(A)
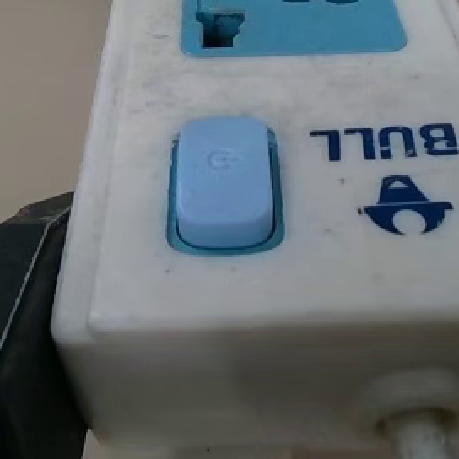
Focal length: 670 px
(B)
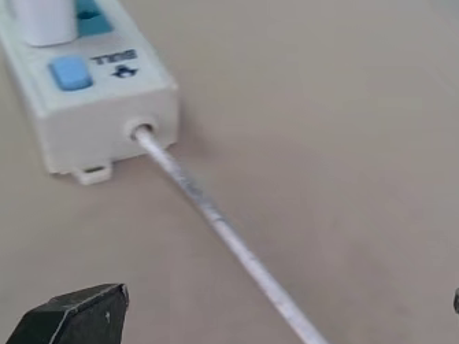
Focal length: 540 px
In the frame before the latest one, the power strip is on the right.
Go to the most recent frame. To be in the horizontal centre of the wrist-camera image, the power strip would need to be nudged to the right.
